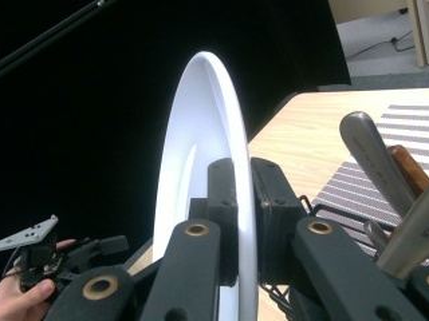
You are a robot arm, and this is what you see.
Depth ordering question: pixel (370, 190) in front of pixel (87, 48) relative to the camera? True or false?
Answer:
True
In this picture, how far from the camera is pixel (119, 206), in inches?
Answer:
48.4 inches
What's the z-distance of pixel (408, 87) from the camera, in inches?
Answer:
58.2 inches
